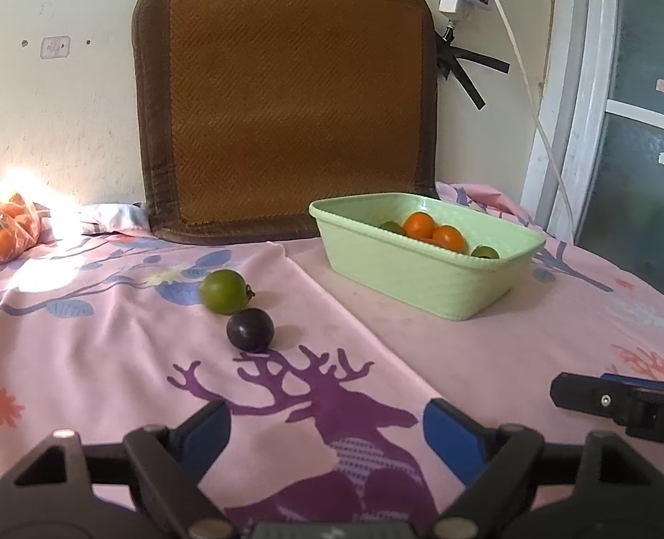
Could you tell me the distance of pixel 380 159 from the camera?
1.755 feet

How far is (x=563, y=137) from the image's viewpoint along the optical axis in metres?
0.646

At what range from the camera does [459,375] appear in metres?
0.226

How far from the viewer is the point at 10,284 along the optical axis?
0.842ft

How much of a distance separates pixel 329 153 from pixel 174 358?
360 mm

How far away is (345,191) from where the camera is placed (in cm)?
53.0

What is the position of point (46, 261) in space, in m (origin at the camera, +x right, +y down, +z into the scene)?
(-0.260, -0.014, 0.314)

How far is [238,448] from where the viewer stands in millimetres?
160

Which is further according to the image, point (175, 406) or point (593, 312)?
point (593, 312)

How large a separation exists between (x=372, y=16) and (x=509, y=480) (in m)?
0.527

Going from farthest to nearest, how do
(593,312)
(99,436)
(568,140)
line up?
(568,140) > (593,312) > (99,436)

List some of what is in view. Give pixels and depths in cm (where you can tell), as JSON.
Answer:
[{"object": "cable", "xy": [521, 67]}, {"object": "brown woven mat", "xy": [287, 98], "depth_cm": 45.7}]

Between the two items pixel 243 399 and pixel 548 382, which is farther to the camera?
pixel 548 382

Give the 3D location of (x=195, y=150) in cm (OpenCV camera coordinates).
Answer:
(-15.3, -13.8, 43.9)

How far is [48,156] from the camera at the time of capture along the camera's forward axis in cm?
37.4

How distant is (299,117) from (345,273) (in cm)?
23.1

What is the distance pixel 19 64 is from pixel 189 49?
0.199 metres

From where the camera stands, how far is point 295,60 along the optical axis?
443 mm
